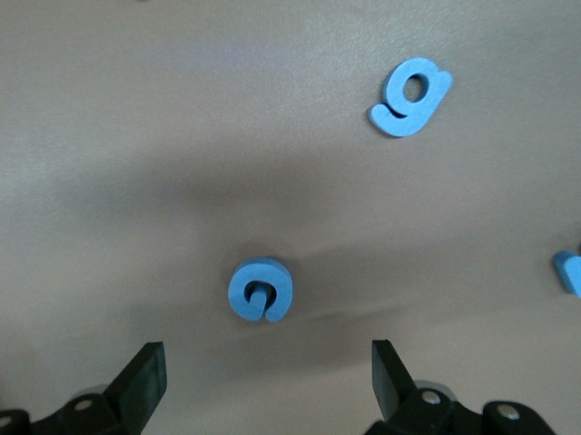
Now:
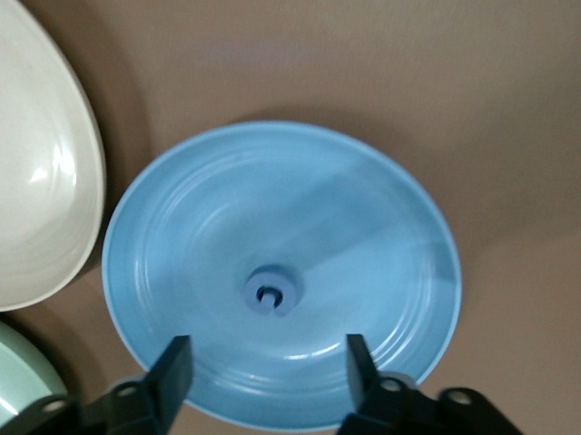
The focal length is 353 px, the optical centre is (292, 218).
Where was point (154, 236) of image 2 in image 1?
out of view
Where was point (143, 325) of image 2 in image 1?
out of view
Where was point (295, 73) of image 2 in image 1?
out of view
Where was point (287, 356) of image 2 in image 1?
out of view
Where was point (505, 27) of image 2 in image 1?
[18, 288]
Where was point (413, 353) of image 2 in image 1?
out of view
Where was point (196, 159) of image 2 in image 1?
out of view
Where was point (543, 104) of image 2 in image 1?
[60, 352]
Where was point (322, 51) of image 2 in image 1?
out of view
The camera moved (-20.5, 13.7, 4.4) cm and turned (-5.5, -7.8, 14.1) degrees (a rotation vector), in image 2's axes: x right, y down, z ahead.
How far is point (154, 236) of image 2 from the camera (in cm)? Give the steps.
In image 1: out of view, so can't triangulate
Depth: about 19.6 cm
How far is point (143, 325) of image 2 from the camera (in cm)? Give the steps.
In image 1: out of view, so can't triangulate
Depth: about 20.7 cm
